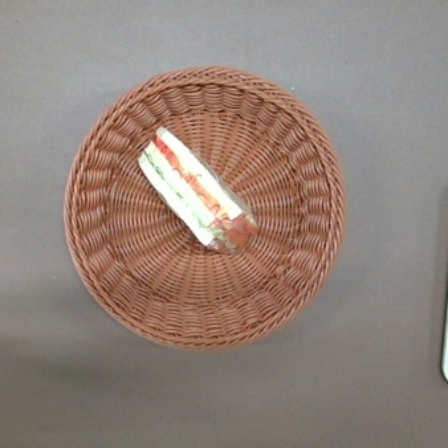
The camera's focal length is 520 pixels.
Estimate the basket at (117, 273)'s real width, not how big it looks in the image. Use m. About 0.291 m.
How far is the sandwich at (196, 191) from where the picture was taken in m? About 0.486 m.
